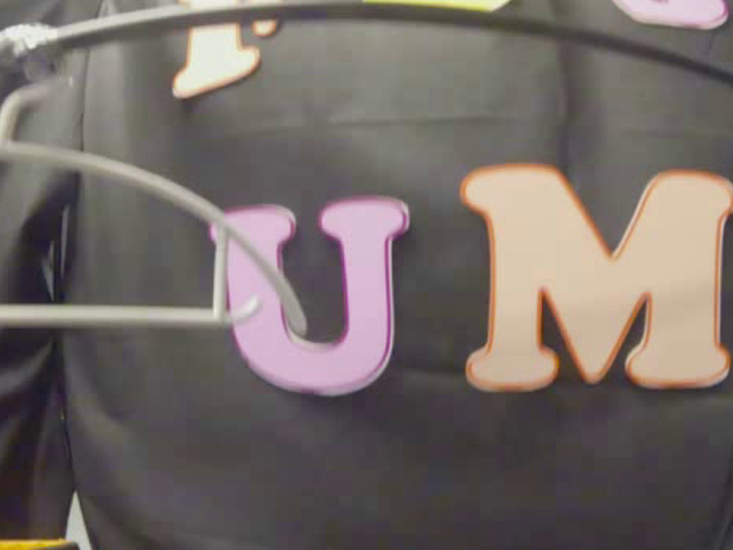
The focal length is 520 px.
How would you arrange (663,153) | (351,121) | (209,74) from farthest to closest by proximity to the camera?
(209,74)
(351,121)
(663,153)

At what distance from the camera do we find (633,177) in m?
0.562

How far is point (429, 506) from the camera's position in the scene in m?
0.611

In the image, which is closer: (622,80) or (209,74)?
(622,80)

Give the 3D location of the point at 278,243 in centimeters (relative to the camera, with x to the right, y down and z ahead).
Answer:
(-12.1, -5.2, 69.2)

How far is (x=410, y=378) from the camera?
2.081 feet

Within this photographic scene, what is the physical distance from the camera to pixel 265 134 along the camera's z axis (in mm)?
722

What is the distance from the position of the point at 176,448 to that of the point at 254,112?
608 mm

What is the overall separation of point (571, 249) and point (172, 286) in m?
0.576

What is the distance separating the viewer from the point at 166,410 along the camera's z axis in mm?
728

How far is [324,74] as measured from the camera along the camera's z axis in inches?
27.67

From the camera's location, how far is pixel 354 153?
0.675 metres

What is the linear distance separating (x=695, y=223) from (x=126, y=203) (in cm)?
84.7

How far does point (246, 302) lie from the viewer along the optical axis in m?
0.709

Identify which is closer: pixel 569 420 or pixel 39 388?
pixel 569 420

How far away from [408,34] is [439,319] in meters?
0.472

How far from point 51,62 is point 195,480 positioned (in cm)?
70.4

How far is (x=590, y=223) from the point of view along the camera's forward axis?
1.855ft

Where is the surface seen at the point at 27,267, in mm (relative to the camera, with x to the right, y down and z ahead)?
(-573, -44, 729)

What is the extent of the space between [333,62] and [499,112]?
0.850 ft

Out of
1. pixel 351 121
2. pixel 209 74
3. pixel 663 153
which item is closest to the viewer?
pixel 663 153

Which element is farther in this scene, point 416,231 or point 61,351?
point 61,351

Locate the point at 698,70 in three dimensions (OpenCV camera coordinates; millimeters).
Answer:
(227, -177, 272)
